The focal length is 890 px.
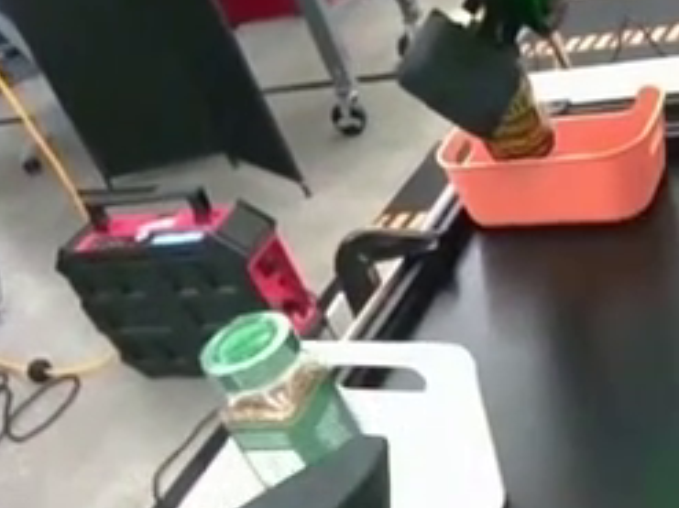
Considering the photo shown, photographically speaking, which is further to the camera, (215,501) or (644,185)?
(644,185)

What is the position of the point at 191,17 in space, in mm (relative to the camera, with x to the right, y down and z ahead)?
(-403, -670, 2733)

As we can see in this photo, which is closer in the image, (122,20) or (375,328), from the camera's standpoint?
(375,328)

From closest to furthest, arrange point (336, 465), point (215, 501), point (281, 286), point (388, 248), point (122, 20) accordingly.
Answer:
1. point (336, 465)
2. point (215, 501)
3. point (388, 248)
4. point (281, 286)
5. point (122, 20)

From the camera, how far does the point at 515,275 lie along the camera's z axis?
587 millimetres

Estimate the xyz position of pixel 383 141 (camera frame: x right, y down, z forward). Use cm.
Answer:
(15.7, -36.8, 300.3)

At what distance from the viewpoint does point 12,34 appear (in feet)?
12.016

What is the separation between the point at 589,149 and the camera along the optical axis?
2.079 ft

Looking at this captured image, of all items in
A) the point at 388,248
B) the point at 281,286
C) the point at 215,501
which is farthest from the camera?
the point at 281,286

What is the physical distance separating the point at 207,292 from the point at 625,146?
5.076 feet

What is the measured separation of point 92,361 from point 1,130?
8.101ft

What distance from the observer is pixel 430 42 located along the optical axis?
46.9 centimetres

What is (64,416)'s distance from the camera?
7.703ft

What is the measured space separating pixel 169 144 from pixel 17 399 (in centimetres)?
109.1

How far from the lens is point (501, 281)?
0.587 m

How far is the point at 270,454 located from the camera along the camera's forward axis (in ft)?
1.424

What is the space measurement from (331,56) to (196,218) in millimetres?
1230

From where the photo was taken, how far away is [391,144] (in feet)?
9.698

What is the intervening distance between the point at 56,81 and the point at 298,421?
315.5 cm

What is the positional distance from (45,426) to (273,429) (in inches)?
80.83

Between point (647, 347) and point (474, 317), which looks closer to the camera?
point (647, 347)

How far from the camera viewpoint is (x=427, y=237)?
61.8 centimetres

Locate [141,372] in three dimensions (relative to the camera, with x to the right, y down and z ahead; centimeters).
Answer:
(-47.1, 29.5, 231.5)
